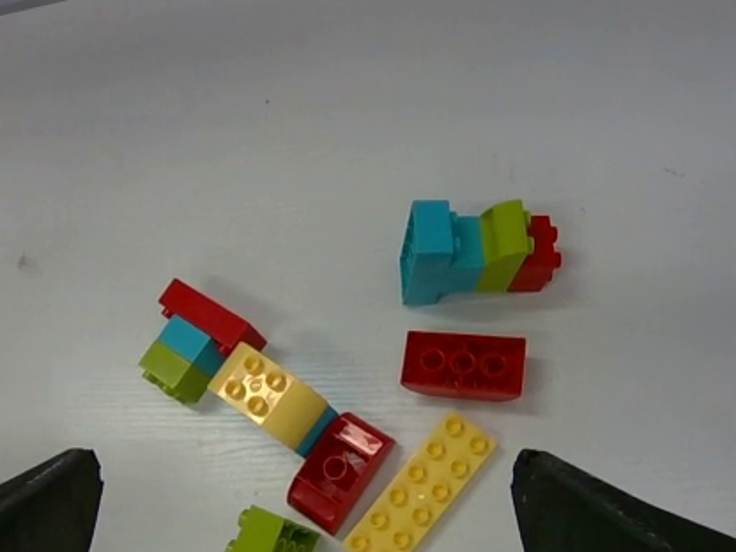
**If the frame were rotated by one half-turn, where would the yellow square brick at pixel (x=455, y=450) sit relative to the lime green brick at pixel (x=275, y=547), right or left?**
Left

**Taking rightward in the camera view as positive, is the sideways position of the yellow square brick at pixel (x=455, y=450) minus that of the gripper positive or negative?**
Positive

